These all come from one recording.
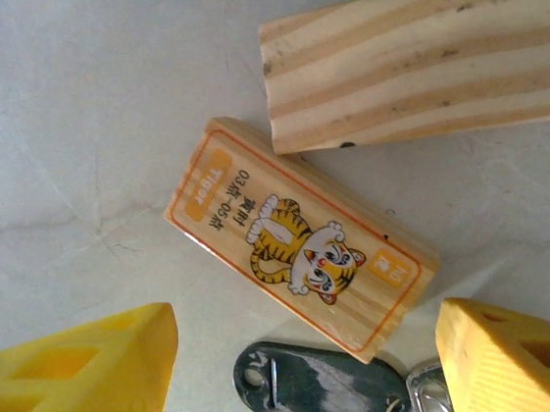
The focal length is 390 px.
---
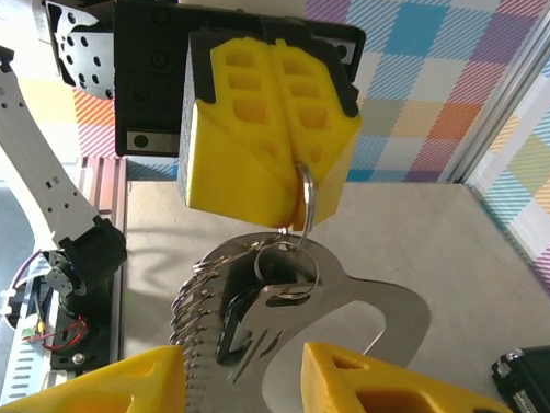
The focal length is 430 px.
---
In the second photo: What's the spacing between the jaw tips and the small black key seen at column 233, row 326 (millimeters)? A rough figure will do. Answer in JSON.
{"result_mm": 41}
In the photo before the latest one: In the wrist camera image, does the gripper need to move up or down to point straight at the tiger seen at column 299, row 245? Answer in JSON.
{"result": "up"}
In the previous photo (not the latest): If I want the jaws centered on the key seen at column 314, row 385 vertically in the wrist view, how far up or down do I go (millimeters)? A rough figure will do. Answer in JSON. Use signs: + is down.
{"down_mm": 22}
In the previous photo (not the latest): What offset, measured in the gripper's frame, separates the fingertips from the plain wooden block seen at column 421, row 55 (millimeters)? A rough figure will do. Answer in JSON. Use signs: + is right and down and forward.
{"right_mm": 22, "down_mm": -61, "forward_mm": 9}
